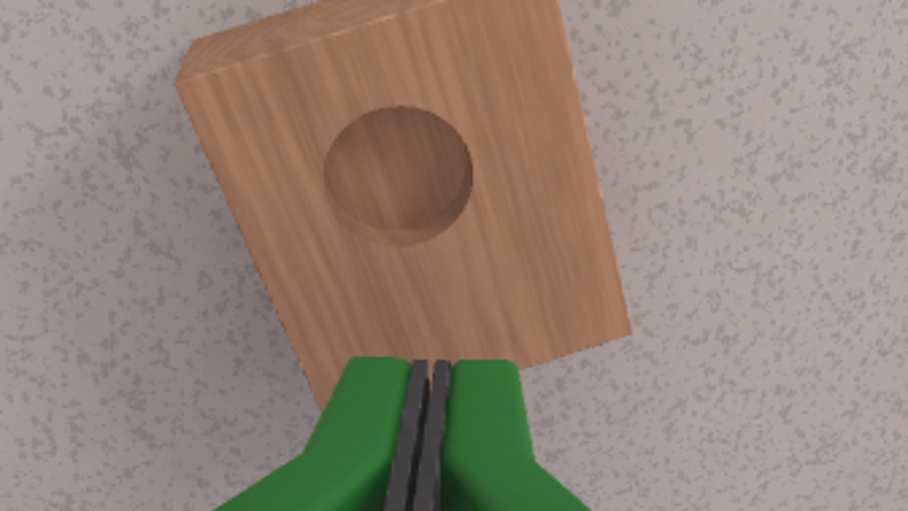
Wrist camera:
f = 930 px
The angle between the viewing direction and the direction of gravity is 27°.
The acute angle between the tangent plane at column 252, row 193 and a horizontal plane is 0°.
